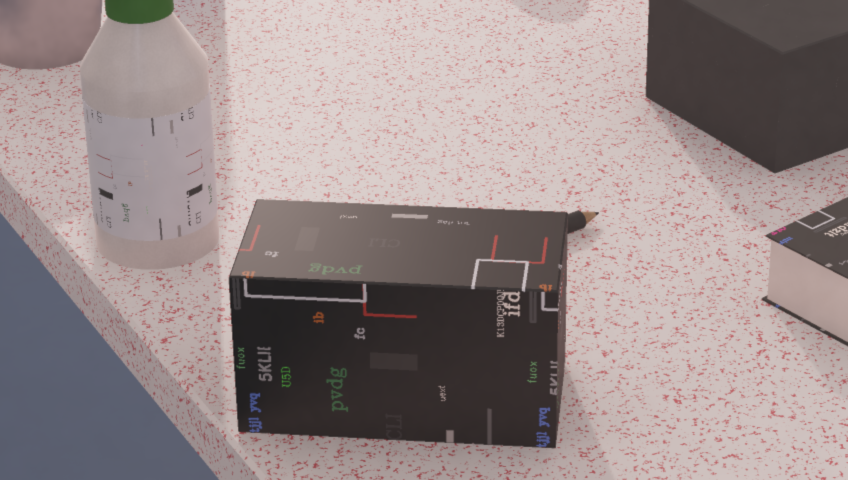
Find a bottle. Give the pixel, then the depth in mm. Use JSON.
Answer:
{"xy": [149, 138], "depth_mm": 1052}

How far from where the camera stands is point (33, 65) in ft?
4.153

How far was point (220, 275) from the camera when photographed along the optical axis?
1079mm

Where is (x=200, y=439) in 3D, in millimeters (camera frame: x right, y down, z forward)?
(-93, 83, 999)

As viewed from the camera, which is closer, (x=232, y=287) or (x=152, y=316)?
(x=232, y=287)

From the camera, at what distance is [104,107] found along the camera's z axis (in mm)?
1049

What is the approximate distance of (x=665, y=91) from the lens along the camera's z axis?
1.211 meters

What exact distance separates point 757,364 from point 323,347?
191 mm

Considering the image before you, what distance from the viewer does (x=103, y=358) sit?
97.26 inches

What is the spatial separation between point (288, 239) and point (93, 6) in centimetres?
35.3

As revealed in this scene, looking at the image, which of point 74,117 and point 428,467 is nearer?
point 428,467

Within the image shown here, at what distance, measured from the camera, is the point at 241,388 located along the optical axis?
3.146 feet

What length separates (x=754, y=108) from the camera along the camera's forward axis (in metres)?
1.153

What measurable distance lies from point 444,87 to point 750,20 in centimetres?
17.2

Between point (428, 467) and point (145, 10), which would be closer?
point (428, 467)

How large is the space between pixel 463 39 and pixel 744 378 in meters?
0.354

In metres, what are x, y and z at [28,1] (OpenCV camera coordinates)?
(-0.204, -0.123, 1.241)

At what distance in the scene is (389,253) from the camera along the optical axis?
94.7 cm
